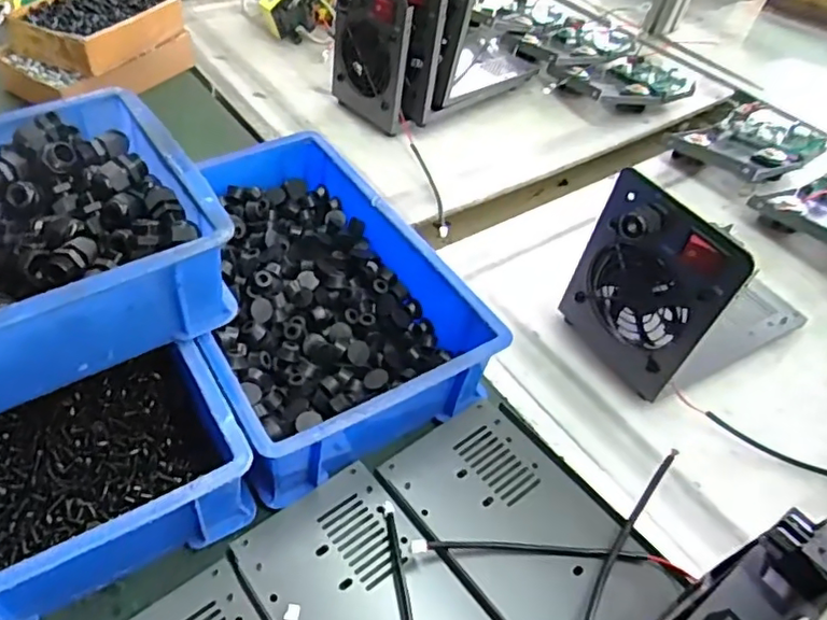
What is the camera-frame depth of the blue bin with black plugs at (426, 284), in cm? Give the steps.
Edges: (239, 151), (396, 441)
Real span across the line of sight ~ 27.4 cm
Span in the image = sqrt((396 - 239)**2 + (441 - 151)**2) = 330 px
Focal length ~ 630 px
Depth = focal length * real span / span in the image = 630 * 27.4 / 330 = 52.3 cm
